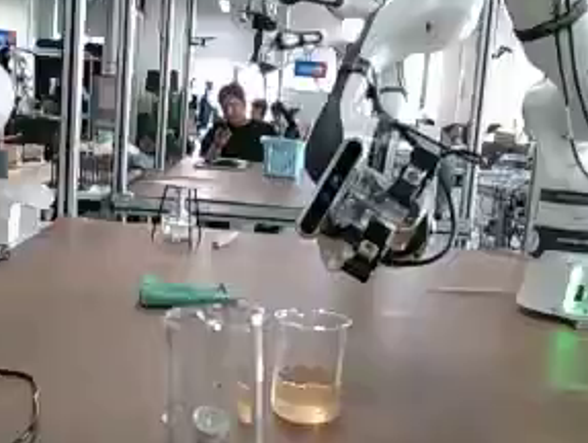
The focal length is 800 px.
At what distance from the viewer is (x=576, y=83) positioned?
124.0cm

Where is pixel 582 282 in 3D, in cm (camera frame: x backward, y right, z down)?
(-128.7, 46.2, 9.8)

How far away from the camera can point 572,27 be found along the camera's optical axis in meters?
1.228

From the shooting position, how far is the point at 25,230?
1.698 metres

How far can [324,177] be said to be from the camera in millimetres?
972

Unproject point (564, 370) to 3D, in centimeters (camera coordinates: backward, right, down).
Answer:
(-102.1, 34.6, 19.1)

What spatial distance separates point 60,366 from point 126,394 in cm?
11.2

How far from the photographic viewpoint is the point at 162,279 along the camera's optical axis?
53.38 inches

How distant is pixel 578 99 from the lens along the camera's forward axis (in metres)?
1.246

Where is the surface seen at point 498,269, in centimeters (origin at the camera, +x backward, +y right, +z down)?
(-173.0, 44.0, 10.5)

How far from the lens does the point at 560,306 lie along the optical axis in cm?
128.7

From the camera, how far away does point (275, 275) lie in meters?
1.459

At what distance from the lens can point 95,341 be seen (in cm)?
96.9
